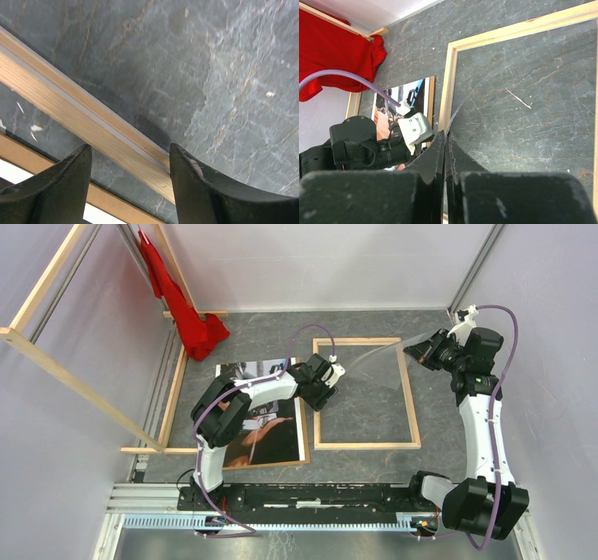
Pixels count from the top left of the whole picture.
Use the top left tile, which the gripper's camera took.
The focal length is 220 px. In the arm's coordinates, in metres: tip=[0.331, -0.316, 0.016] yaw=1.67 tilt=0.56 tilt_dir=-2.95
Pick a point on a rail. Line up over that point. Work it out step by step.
Rail: at (61, 108)
Spot straight below the gripper: (129, 148)
Gap right in the picture ≈ -0.039 m
Gap up in the picture ≈ 0.031 m
Picture right, in the arm's axes = (cos(yaw), sin(yaw)) = (cos(1.67), sin(1.67)) = (-0.099, 0.995)
Picture up, in the arm's axes = (-sin(yaw), cos(yaw)) = (-0.995, -0.099)
Move = gap right · picture right + gap up · picture up = -0.039 · (-0.099, 0.995) + 0.031 · (-0.995, -0.099) = (-0.027, -0.042) m
Goal = tip + move = (0.331, -0.316) + (-0.027, -0.042) = (0.304, -0.358) m
Distance to move = √((-0.027)² + (-0.042)²) = 0.050 m
Lined up before the move (within 0.02 m)? 0.050 ≥ 0.02, so no
